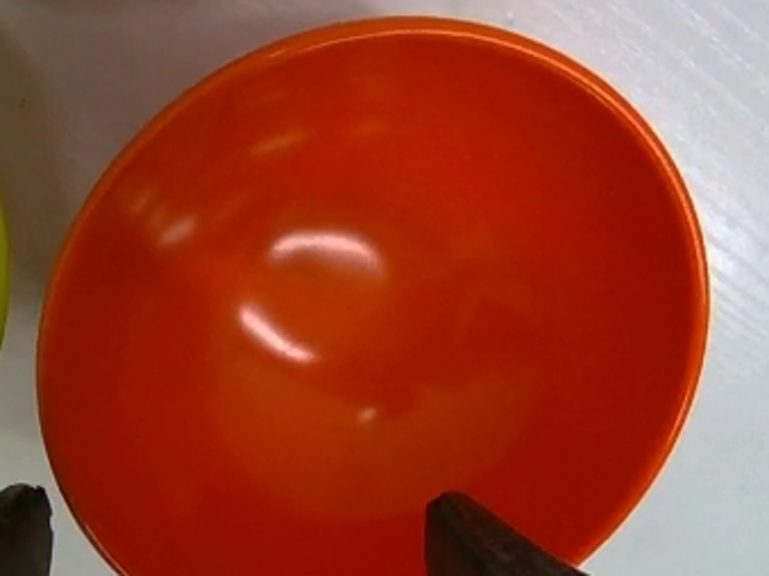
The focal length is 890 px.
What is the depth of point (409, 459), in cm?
19.1
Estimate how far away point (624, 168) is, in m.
0.138
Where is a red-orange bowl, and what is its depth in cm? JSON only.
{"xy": [391, 270], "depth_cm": 18.4}
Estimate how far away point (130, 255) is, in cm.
15.1
